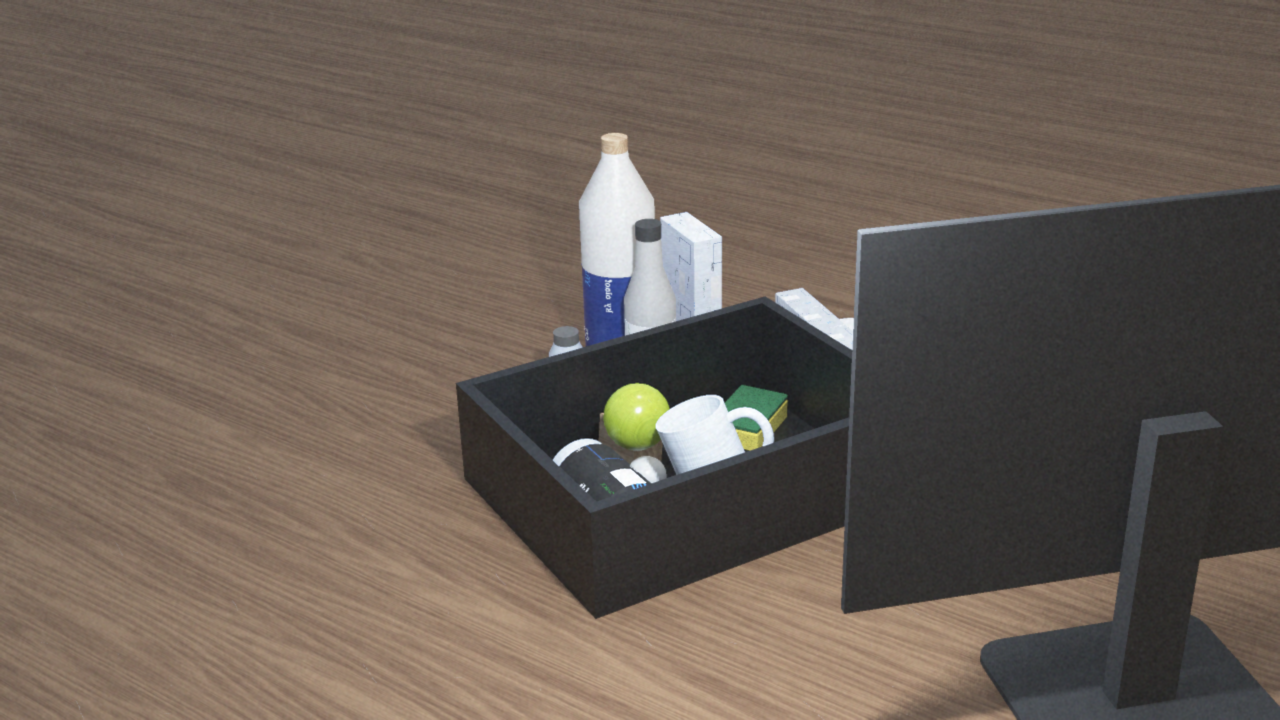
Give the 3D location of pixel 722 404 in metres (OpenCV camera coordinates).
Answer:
(0.083, 0.045, 1.513)

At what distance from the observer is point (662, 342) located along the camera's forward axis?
67.55 inches

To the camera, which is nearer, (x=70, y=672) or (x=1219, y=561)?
(x=70, y=672)

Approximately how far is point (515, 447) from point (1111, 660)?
59.4cm

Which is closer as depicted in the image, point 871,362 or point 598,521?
point 871,362

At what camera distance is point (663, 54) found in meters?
3.144

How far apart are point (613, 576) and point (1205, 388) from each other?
0.557 m

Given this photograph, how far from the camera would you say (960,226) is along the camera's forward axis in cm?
107.5

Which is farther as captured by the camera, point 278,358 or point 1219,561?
point 278,358

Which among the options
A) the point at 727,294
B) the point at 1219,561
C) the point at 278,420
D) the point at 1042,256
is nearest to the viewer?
the point at 1042,256

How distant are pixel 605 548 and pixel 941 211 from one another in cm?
112.6

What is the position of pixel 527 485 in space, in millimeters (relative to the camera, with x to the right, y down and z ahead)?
(-112, 125, 1501)

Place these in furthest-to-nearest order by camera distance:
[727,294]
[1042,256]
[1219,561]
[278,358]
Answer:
1. [727,294]
2. [278,358]
3. [1219,561]
4. [1042,256]

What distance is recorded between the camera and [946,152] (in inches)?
101.10

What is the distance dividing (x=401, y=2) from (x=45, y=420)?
79.47 inches

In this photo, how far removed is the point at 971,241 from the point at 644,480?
1.713 ft

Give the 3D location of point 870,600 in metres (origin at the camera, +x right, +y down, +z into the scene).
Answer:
(0.185, 0.193, 1.211)

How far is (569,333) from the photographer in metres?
1.776

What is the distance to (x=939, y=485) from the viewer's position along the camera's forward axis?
3.851 ft

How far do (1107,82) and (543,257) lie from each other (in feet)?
4.276

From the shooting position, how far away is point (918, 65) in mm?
3028

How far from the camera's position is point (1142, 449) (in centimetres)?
119.0

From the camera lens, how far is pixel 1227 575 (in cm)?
147.1
